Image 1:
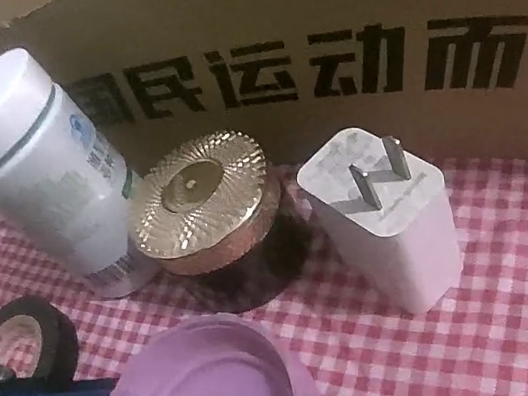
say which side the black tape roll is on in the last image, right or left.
Left.
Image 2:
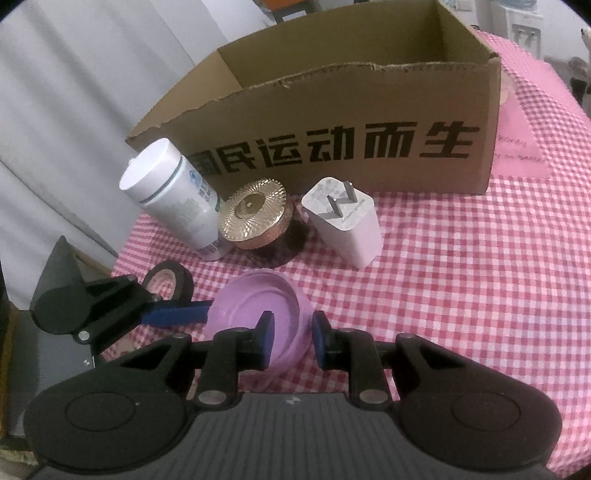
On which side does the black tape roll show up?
Left.
